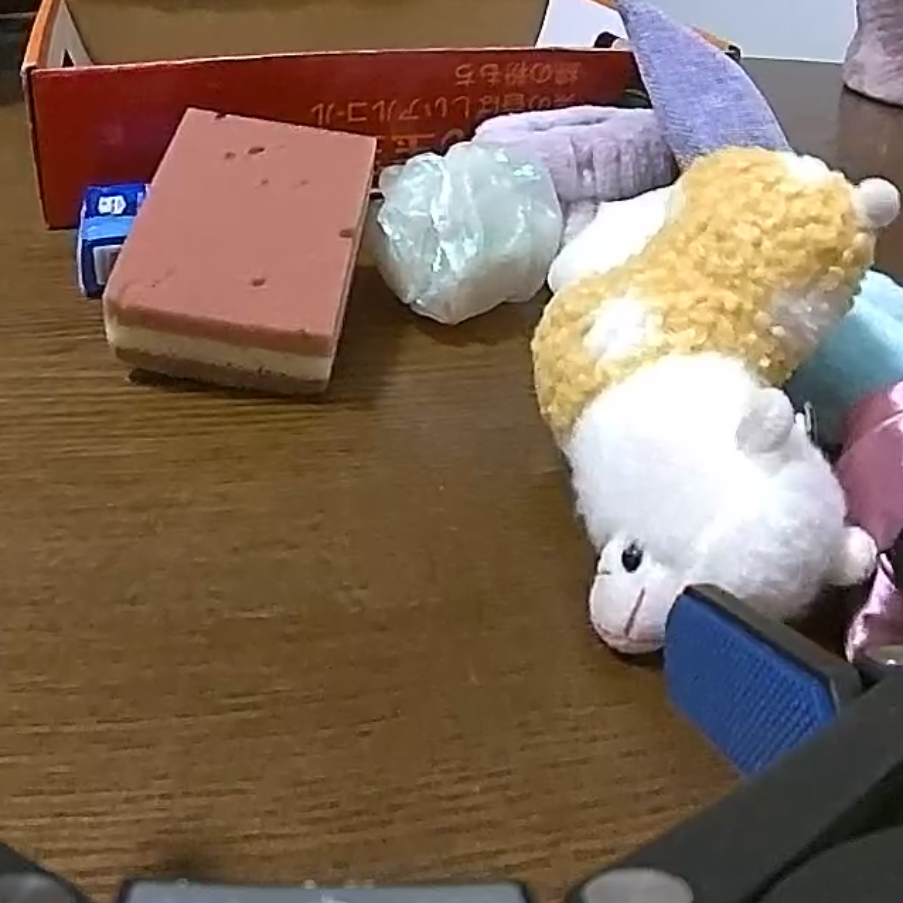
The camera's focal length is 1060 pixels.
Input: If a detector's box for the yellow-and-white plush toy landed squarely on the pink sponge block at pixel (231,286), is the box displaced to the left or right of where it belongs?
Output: left
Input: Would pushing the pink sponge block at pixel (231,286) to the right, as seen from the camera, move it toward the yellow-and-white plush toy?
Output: yes
